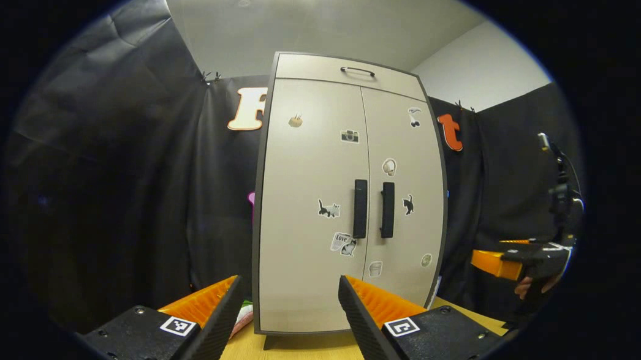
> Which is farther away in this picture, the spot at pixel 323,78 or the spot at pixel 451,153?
the spot at pixel 451,153
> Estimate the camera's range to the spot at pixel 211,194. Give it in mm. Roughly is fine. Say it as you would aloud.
seven hundred seventy-three millimetres
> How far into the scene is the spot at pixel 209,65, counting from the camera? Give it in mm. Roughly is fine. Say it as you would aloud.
one thousand two hundred eighty-six millimetres
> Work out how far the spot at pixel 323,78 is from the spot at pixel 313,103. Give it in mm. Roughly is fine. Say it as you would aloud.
one hundred twenty millimetres
